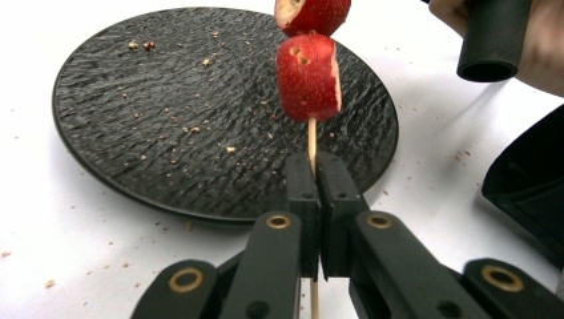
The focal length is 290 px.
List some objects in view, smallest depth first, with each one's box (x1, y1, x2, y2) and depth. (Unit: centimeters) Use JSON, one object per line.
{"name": "black plastic object", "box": [463, 259, 564, 319], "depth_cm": 6.3}
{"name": "red apple piece", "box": [277, 33, 342, 122], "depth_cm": 10.6}
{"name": "black plastic object", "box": [458, 0, 532, 82], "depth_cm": 12.4}
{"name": "black plastic object", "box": [482, 105, 564, 265], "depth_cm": 16.3}
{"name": "black slate plate", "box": [53, 8, 398, 223], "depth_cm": 17.7}

